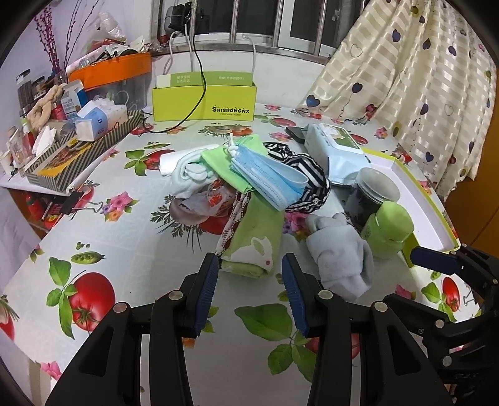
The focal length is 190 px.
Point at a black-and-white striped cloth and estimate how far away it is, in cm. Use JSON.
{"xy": [317, 189], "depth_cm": 21.4}
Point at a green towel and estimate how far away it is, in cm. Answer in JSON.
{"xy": [252, 254], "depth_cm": 15.3}
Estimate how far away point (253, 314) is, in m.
0.15
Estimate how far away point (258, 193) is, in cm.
19.9
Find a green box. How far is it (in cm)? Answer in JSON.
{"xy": [224, 102], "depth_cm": 42.4}
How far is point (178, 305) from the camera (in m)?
0.07
